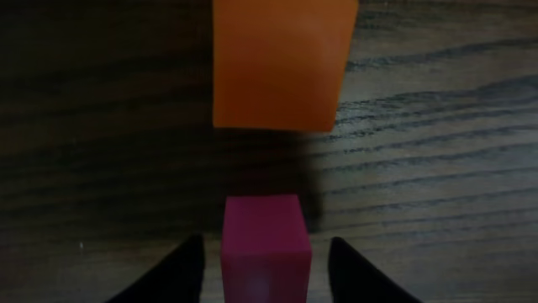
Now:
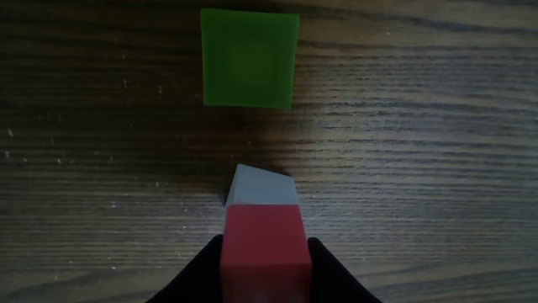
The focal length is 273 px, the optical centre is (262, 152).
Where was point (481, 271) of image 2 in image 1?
out of view
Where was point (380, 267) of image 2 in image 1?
[514, 23]
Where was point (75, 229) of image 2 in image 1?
out of view
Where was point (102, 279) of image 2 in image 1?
out of view
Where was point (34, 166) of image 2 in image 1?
out of view
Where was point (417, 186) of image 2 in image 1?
out of view
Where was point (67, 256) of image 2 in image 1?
out of view
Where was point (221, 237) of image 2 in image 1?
on the gripper
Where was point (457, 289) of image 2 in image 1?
out of view
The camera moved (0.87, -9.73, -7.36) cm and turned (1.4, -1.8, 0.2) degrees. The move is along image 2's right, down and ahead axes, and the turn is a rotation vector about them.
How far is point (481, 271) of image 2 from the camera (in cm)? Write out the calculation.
Match in image 1: out of view, so can't triangulate
Estimated depth ≈ 15.2 cm
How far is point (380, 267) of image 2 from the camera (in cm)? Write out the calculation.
Match in image 1: (514, 23)
Lens distortion: small
Corrected for the turn = (514, 23) rotated by (-1.4, 1.8, -0.2) degrees = (527, 26)
Disparity in y = 26 - 267 = -241 px
Pixels from centre = 26 - 152 = -126 px
Depth = (focal length × move down - pixels from centre × move ahead) / disparity = (273 × (-9.73) - (-126) × (-7.36)) / (-241) = (-2656.29 - 927.36) / (-241) = -3583.65 / (-241) = 14.9 cm
